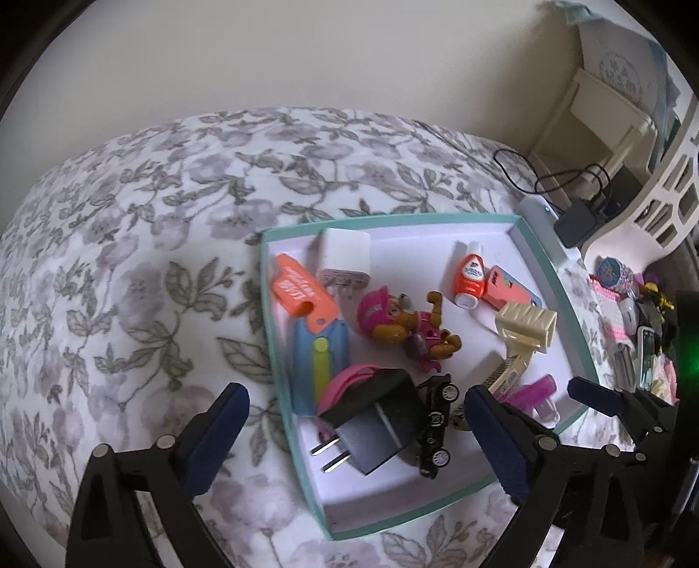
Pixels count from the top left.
Operator: Can you tell how far the point at (x=256, y=427) is from the camera? A rough figure will do.
Robot: 167 millimetres
Operator: From the point at (x=507, y=105), how far is the point at (x=262, y=338)? A rough figure will do.
Robot: 613 millimetres
Operator: Depth to the point at (x=133, y=334), please. A rough figure will do.
Robot: 176 millimetres
